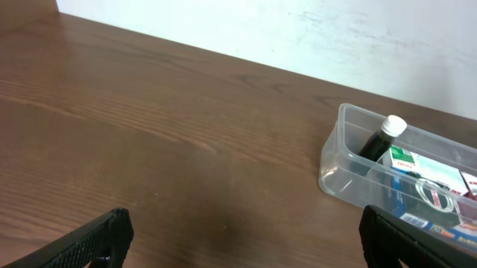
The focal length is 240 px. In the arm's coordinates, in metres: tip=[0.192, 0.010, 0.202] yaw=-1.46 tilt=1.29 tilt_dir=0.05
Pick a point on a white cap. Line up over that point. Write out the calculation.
White cap: at (395, 125)
Where the gripper would land: below the picture
Gap right in the picture ≈ 0.260 m
Gap up in the picture ≈ 0.227 m
Picture right, in the arm's axes = (cos(yaw), sin(yaw)) = (cos(-1.46), sin(-1.46)) = (0.111, -0.994)
Picture up, in the arm's axes = (-sin(yaw), cos(yaw)) = (0.994, 0.111)
Move = gap right * picture right + gap up * picture up = 0.260 * (0.111, -0.994) + 0.227 * (0.994, 0.111) = (0.254, -0.233) m
Goal = tip + move = (0.192, 0.010) + (0.254, -0.233) = (0.446, -0.223) m
Length of the move = sqrt(0.254^2 + (-0.233)^2) = 0.345 m
Lined up before the move (within 0.02 m)? 0.345 >= 0.02, so no
